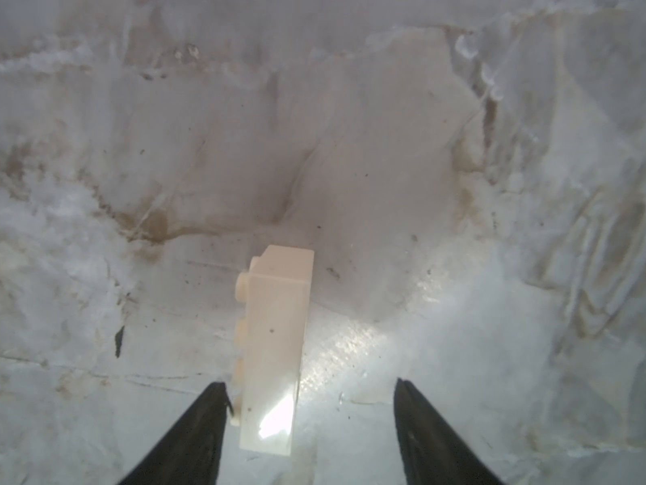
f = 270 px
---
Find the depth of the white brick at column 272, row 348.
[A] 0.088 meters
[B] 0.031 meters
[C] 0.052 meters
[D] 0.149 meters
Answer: A
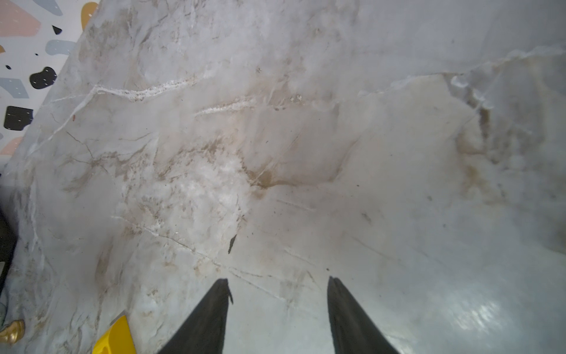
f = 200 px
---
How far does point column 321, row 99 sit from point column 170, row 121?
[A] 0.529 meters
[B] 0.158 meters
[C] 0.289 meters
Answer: B
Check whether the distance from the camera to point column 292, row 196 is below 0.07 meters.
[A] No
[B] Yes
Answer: A
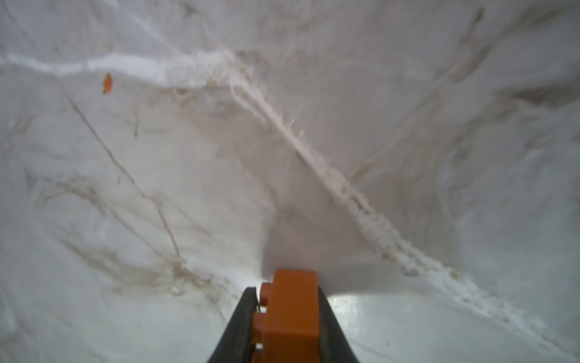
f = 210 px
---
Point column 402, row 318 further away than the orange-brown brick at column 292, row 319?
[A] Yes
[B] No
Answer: A
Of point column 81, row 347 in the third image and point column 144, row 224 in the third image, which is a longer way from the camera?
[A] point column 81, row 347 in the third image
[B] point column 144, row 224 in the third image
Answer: A
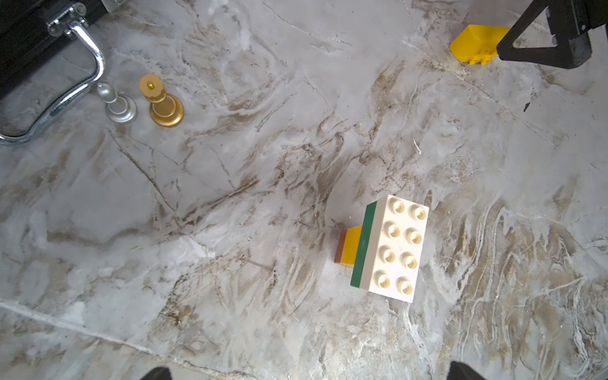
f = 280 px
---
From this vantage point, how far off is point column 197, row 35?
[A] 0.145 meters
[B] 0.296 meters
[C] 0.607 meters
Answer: B
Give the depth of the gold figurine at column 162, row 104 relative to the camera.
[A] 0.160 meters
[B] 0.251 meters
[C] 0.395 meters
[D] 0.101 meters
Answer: B
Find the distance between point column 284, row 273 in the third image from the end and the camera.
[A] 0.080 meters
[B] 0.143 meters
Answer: B
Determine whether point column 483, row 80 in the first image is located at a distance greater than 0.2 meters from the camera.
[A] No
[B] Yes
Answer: A
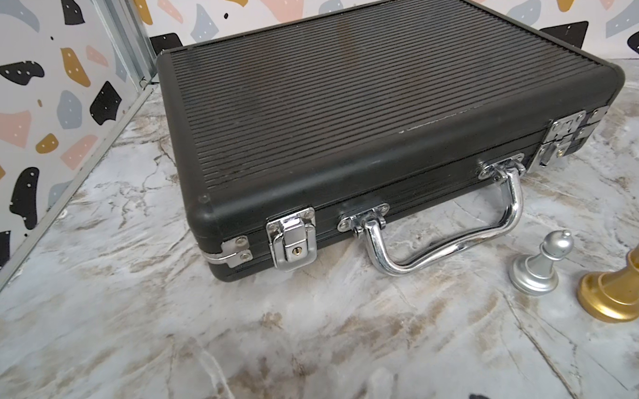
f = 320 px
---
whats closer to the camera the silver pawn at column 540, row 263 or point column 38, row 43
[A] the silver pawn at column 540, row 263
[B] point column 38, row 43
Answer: A
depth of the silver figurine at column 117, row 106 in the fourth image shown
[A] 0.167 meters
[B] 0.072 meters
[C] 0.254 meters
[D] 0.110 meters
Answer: C
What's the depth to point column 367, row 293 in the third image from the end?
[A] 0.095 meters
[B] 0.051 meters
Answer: A
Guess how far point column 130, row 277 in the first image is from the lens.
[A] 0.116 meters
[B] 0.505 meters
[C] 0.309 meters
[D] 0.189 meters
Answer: A
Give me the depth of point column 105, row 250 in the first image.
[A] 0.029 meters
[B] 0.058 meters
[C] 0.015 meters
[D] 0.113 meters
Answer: D
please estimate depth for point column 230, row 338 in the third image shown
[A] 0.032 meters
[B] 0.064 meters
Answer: B
